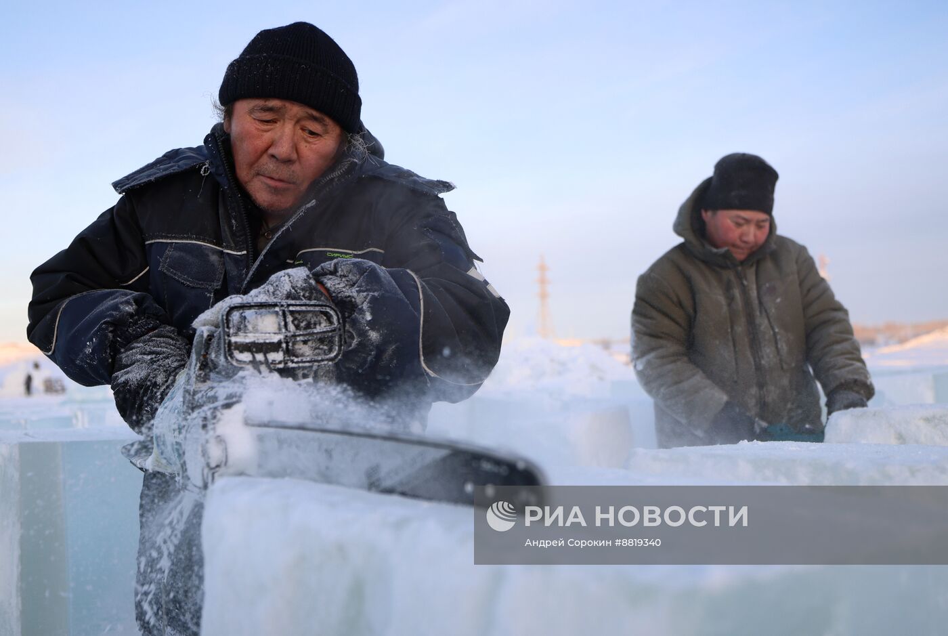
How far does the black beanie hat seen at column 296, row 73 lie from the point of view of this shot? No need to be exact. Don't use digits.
one hundred fifty-two centimetres
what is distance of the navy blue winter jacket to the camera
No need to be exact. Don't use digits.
one hundred fifty-four centimetres
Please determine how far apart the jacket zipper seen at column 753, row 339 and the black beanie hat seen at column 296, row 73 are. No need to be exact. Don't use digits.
one hundred forty-six centimetres
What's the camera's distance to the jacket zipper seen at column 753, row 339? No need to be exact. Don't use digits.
two hundred forty-four centimetres
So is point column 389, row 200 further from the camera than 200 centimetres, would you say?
nope
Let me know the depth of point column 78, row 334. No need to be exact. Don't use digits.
one hundred forty-one centimetres
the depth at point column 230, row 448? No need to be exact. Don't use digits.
one hundred nine centimetres
